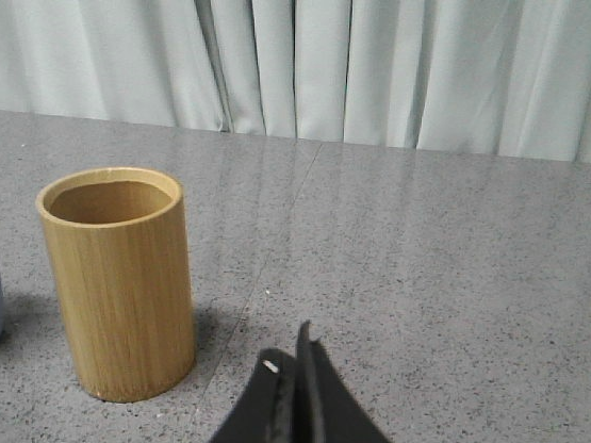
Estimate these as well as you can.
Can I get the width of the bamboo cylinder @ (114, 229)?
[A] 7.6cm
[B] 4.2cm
[A] 7.6cm
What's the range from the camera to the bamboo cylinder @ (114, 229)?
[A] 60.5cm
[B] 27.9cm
[B] 27.9cm
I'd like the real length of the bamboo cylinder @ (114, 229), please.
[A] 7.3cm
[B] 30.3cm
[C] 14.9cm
[C] 14.9cm
